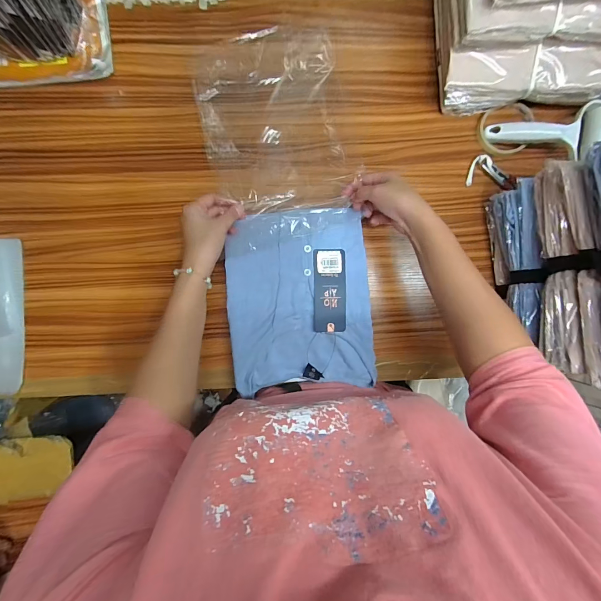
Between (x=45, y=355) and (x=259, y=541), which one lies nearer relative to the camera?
(x=259, y=541)

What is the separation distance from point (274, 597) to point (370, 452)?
113 millimetres

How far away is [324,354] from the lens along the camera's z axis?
0.479 m

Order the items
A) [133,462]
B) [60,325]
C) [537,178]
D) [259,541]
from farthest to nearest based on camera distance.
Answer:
1. [60,325]
2. [537,178]
3. [133,462]
4. [259,541]

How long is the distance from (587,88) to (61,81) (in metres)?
0.767

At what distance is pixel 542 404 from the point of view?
29.0cm

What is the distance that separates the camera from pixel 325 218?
1.561 ft

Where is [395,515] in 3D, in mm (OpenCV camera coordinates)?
(59, 133, 203)

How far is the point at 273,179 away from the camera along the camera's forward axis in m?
0.484

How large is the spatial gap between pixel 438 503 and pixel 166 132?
59.1 centimetres

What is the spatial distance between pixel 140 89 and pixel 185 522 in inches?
23.15

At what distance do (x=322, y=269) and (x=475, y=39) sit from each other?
1.162 ft

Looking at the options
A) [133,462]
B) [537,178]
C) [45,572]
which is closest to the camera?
[45,572]

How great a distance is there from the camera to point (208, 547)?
0.180 m

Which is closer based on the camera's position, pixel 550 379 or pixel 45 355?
pixel 550 379

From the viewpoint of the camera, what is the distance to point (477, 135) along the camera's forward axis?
1.718 ft

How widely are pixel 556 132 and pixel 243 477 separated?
0.625m

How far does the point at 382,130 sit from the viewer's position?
1.719ft

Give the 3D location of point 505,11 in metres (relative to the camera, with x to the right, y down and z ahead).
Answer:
(0.254, -0.357, 0.405)

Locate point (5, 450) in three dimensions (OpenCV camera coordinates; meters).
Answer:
(-0.447, 0.228, 0.497)

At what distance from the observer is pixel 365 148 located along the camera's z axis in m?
0.521

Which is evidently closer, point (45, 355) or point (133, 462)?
point (133, 462)

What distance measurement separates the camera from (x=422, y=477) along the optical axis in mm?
221
